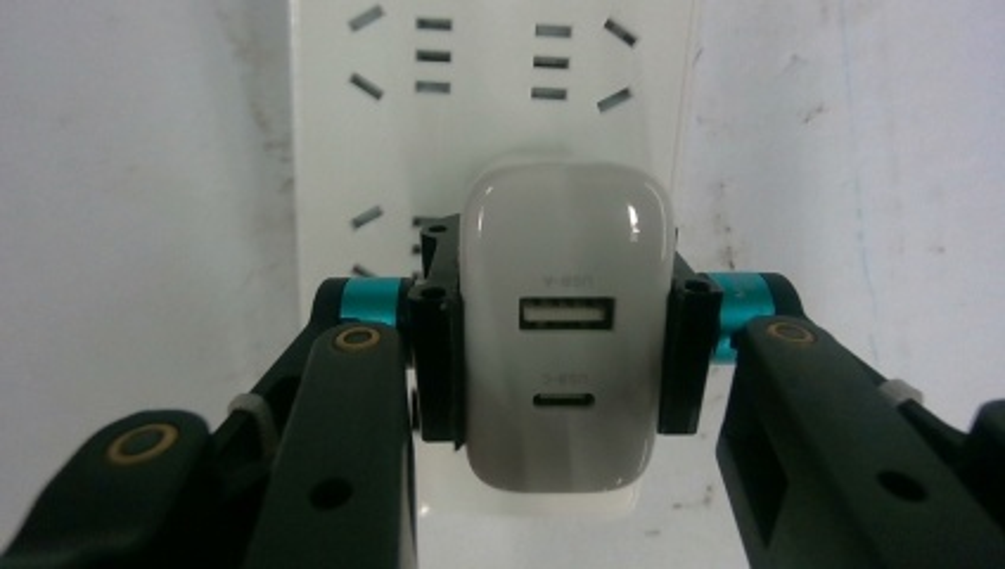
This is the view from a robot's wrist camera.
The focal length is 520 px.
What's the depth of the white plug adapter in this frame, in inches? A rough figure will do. Approx. 3 inches
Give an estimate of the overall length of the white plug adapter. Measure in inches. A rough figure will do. Approx. 2 inches
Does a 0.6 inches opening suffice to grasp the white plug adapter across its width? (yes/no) No
